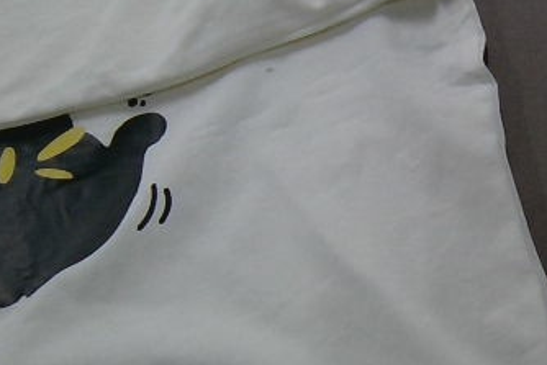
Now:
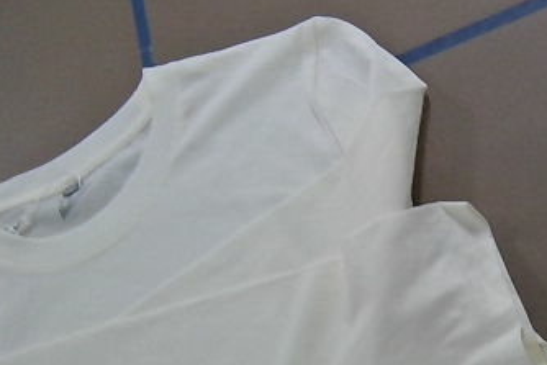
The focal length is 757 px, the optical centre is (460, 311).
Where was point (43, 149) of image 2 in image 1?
out of view
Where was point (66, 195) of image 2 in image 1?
out of view
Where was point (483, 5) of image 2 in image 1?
out of view
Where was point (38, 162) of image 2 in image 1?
out of view
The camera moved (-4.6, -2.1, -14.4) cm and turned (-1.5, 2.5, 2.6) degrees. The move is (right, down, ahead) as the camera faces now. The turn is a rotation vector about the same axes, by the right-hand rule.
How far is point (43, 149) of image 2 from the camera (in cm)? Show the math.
In image 1: out of view, so can't triangulate
Depth by eye ≈ 55.5 cm
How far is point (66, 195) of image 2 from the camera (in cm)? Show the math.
In image 1: out of view, so can't triangulate
Depth by eye ≈ 53.3 cm
